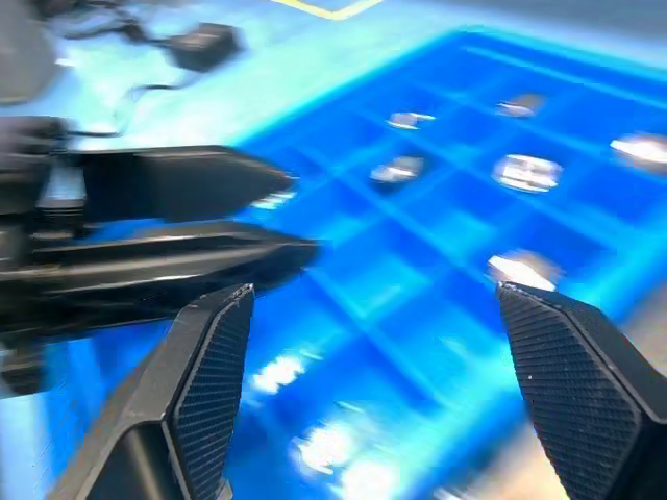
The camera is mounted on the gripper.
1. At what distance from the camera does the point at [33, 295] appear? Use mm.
About 101 mm
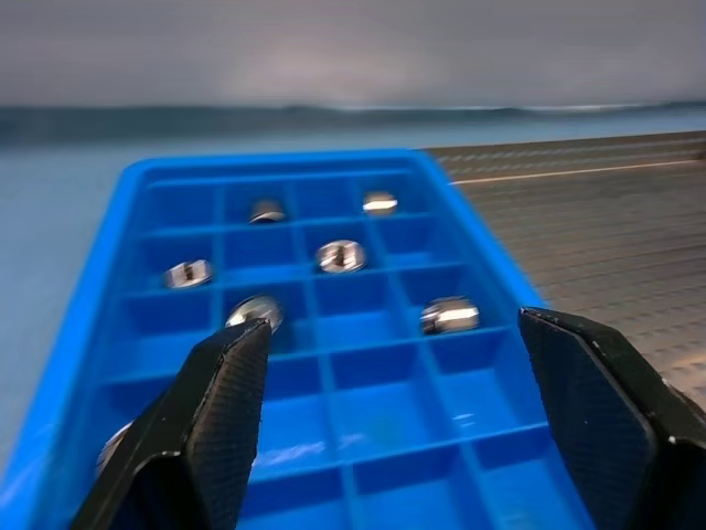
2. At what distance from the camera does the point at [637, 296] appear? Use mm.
About 311 mm
